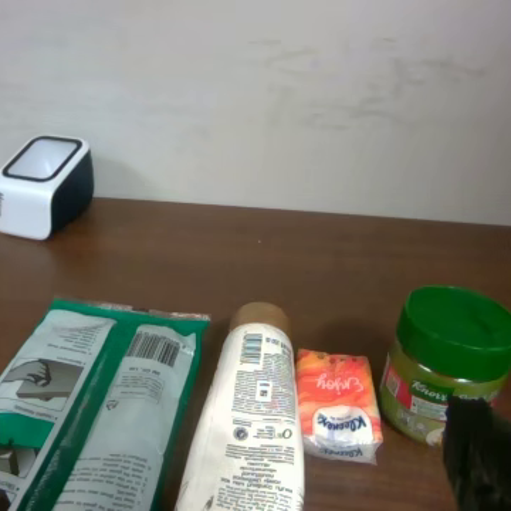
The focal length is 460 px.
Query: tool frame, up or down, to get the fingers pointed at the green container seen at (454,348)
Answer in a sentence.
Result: The gripper should go down.
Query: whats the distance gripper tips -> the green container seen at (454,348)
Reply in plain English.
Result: Distance from the fingertips to the green container seen at (454,348): 21.4 centimetres.
